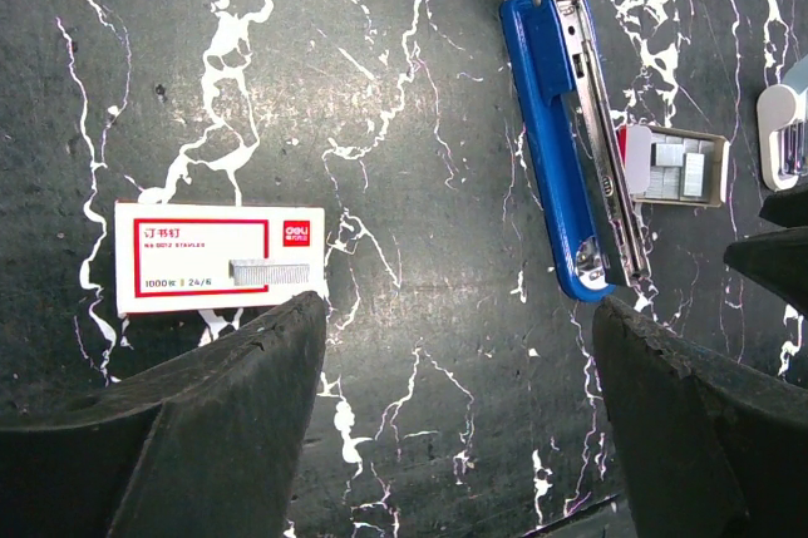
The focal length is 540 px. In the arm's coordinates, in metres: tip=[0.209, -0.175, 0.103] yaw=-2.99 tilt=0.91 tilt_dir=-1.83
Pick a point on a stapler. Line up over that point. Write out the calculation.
Stapler: pixel (547, 23)
Where the gripper would land: (361, 271)
Gap right in the image ≈ 0.076 m
Gap up in the image ≈ 0.108 m
Image right, in the arm's axes = (cos(yaw), sin(yaw)) = (cos(-2.99), sin(-2.99)) = (-0.989, -0.151)
Image up, in the arm's axes = (-sin(yaw), cos(yaw)) = (0.151, -0.989)
Move = gap right × image right + gap up × image up = 0.076 × (-0.989, -0.151) + 0.108 × (0.151, -0.989) = (-0.059, -0.118) m
Goal = tip + move = (0.209, -0.175) + (-0.059, -0.118) = (0.150, -0.293) m
Distance to move = √((-0.059)² + (-0.118)²) = 0.132 m
Lined up to begin with (within 0.02 m)? 0.132 ≥ 0.02, so no
